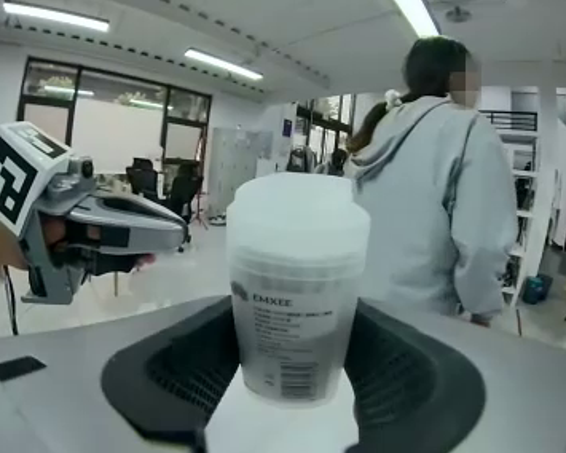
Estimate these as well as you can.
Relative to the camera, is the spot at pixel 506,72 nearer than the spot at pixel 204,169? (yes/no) yes
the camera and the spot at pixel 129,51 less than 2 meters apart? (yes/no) no
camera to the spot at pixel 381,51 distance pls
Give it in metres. 2.56
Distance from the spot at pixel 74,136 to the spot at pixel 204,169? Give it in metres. 2.64
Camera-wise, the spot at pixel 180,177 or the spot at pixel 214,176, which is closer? spot at pixel 180,177
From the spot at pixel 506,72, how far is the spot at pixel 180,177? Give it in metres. 4.55
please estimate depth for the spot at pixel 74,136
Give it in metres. 3.31
